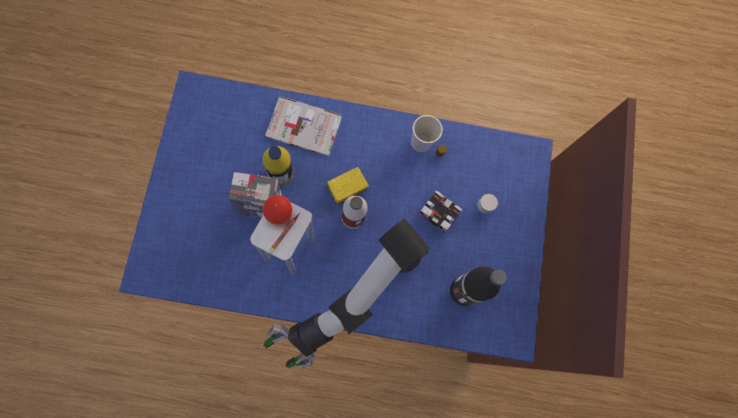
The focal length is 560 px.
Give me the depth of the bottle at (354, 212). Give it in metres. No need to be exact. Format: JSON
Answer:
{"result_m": 1.3}
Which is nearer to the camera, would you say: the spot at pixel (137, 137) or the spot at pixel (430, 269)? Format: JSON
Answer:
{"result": "spot at pixel (430, 269)"}
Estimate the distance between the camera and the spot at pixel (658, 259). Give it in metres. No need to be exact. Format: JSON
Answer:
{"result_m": 2.5}
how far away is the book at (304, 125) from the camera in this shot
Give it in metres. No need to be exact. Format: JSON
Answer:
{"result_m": 1.5}
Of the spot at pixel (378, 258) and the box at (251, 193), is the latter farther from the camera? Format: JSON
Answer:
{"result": true}
